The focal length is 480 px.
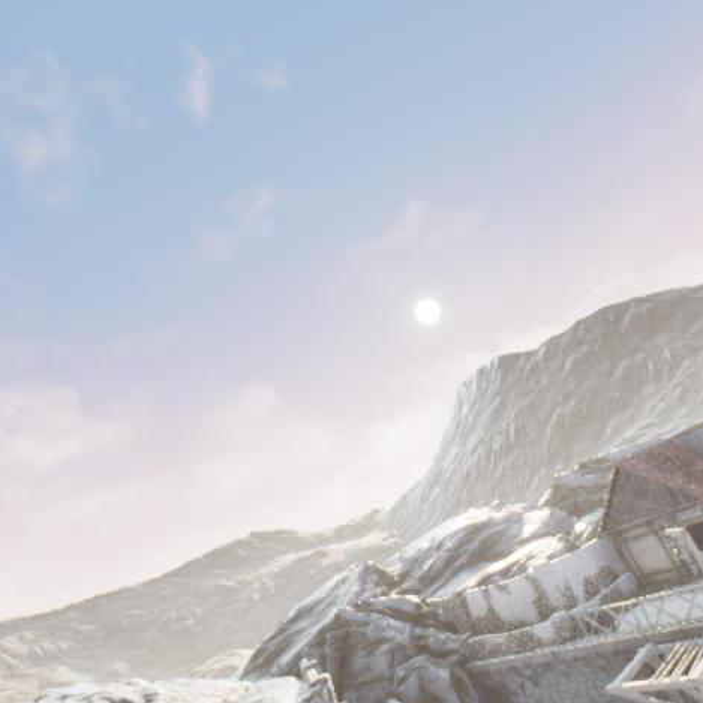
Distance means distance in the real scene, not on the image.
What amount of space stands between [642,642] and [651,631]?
1.83ft

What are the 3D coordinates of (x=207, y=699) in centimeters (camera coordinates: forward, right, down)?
(2732, -761, 1883)

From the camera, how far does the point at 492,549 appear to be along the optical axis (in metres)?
36.9

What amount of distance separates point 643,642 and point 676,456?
1131 centimetres

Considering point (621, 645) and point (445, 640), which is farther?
point (445, 640)

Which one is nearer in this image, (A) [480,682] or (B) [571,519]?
(A) [480,682]

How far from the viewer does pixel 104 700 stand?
75.7ft

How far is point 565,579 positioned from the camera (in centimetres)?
2297

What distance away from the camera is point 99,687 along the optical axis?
87.6 feet

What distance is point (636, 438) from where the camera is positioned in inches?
3041

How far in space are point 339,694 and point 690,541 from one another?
19886 mm

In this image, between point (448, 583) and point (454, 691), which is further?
point (448, 583)

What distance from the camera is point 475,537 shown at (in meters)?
38.6

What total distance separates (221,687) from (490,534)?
2125cm

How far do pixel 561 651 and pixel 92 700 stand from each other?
21.3 meters

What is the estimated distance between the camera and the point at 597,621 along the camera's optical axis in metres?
21.1

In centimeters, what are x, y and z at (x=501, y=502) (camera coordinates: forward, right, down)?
(4370, 1397, 1392)

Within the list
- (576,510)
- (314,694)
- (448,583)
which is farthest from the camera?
(576,510)

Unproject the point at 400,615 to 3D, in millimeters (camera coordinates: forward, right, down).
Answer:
(28691, 3074, 15531)

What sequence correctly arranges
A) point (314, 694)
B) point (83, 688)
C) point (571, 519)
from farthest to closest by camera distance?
1. point (571, 519)
2. point (83, 688)
3. point (314, 694)

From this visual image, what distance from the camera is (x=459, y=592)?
26908 millimetres

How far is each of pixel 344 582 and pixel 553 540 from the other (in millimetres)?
16200

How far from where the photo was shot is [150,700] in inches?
915
